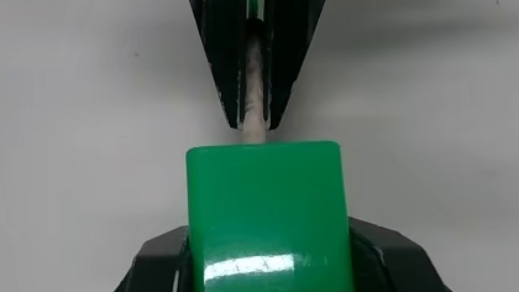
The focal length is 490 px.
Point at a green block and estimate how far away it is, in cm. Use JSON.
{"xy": [270, 240], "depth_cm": 8.3}
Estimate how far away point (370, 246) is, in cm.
7.8
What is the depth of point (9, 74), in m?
0.131
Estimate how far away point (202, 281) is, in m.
0.083
